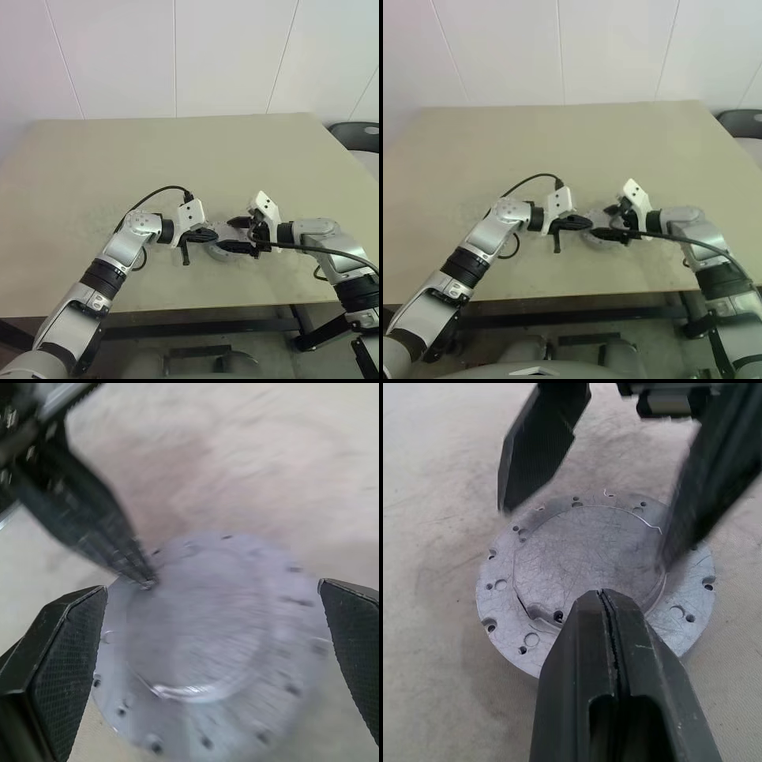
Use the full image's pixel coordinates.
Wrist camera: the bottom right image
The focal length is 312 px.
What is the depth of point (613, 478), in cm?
17.8
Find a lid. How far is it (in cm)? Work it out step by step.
Location: (594, 580)
Endpoints: (476, 597), (714, 563)
Apparent size = √((714 - 476)² + (597 - 563)²) = 240 px
Actual size ≈ 9.5 cm
Distance from the camera = focal length · actual size / apparent size = 312 · 9.5 / 240 = 12.3 cm
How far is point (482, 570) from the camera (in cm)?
13.5
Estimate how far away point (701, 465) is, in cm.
8.5
